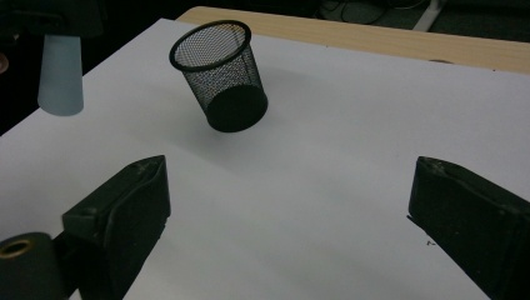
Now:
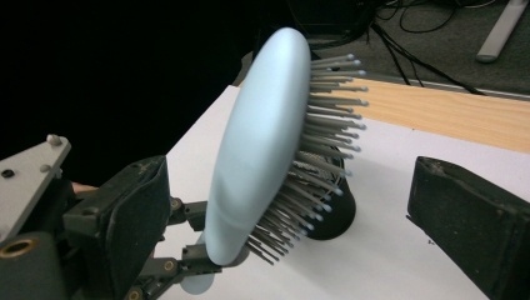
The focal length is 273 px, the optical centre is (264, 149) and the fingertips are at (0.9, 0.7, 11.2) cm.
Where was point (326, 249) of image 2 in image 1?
[233, 139]
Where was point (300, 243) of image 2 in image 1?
[205, 130]
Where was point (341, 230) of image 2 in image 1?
[249, 122]
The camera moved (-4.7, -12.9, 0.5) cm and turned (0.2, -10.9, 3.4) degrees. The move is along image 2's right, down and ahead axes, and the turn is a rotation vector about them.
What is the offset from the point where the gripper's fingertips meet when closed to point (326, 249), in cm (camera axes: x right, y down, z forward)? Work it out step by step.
Same point in image 1: (233, 139)
Lens distortion: small
Without the rotation = (233, 139) rotated by (-0.2, 10.9, -3.4) degrees = (285, 140)
Disparity in y = 140 - 249 = -109 px
Pixels from centre = 140 - 149 = -9 px
Depth = (focal length * move down - pixels from centre * move ahead) / disparity = (273 * (-12.9) - (-9) * 0.5) / (-109) = (-3521.7 - (-4.5)) / (-109) = -3517.2 / (-109) = 32.3 cm
Right of the camera = (x - centre x) * depth / focal length = (326 - 264) * 32.3 / 273 = 7.3 cm
Down from the camera = (y - centre y) * depth / focal length = (249 - 149) * 32.3 / 273 = 11.8 cm
From the fingertips = (right, down, depth) - fingertips = (7.3, 11.8, 32.3) - (0.9, 0.7, 11.2) = (6.4, 11.1, 21.1) cm
If I closed now, would that point be between the fingertips? no
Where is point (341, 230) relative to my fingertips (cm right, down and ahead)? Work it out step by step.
Same point in image 1: (249, 122)
Lens distortion: small
Without the rotation = (249, 122) rotated by (-0.2, 10.9, -3.4) degrees = (300, 122)
Disparity in y = 122 - 230 = -108 px
Pixels from centre = 122 - 149 = -27 px
Depth = (focal length * move down - pixels from centre * move ahead) / disparity = (273 * (-12.9) - (-27) * 0.5) / (-108) = (-3521.7 - (-13.5)) / (-108) = -3508.2 / (-108) = 32.5 cm
Right of the camera = (x - centre x) * depth / focal length = (341 - 264) * 32.5 / 273 = 9.2 cm
Down from the camera = (y - centre y) * depth / focal length = (230 - 149) * 32.5 / 273 = 9.6 cm
From the fingertips = (right, down, depth) - fingertips = (9.2, 9.6, 32.5) - (0.9, 0.7, 11.2) = (8.3, 8.9, 21.3) cm
If I closed now, would that point be between the fingertips? no
